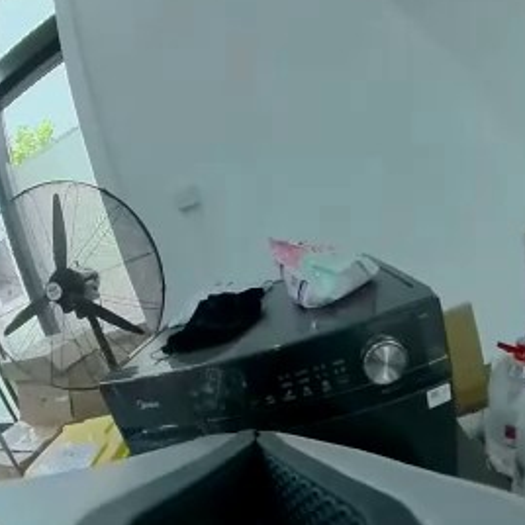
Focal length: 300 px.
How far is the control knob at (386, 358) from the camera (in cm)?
40.2
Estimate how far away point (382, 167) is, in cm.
98.6
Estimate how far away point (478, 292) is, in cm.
103.4
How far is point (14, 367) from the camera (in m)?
1.247
